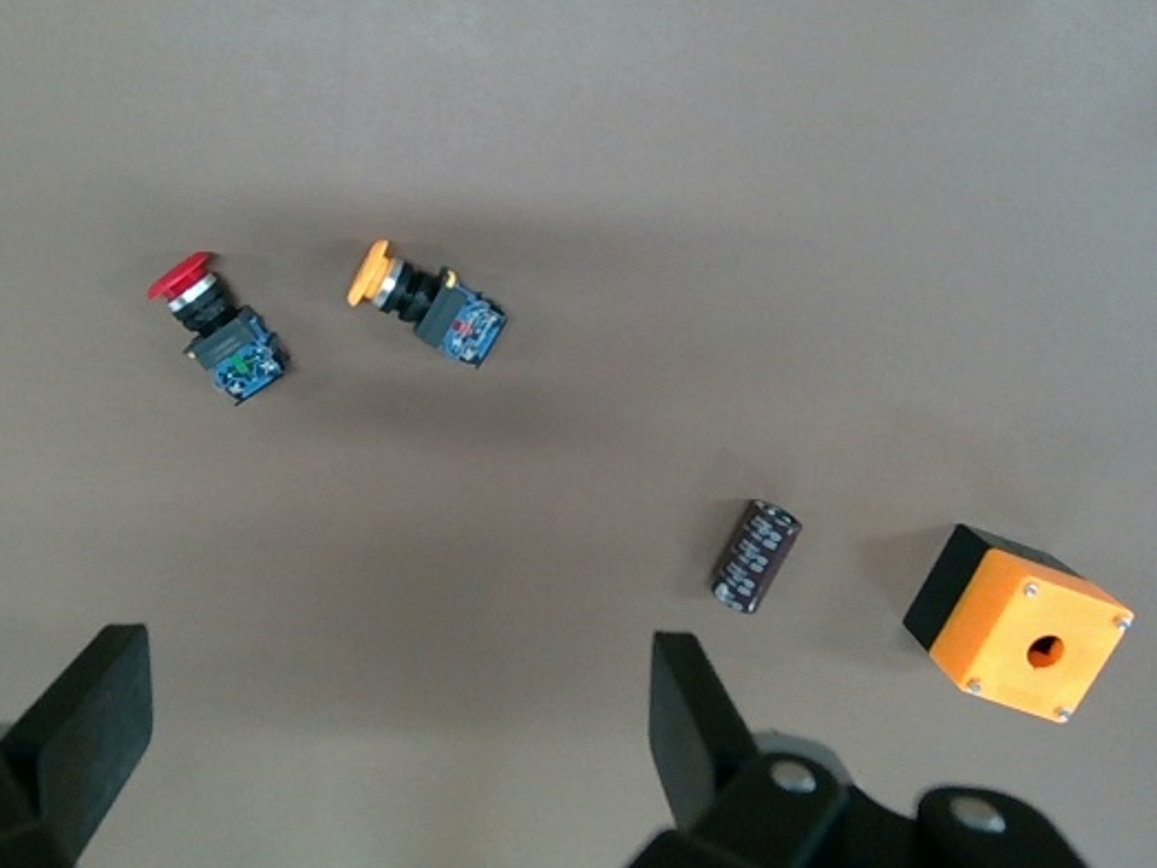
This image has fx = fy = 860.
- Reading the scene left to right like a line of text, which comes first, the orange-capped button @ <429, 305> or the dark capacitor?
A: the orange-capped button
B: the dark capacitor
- A
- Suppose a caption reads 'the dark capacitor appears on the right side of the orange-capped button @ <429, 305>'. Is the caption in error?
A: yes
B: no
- B
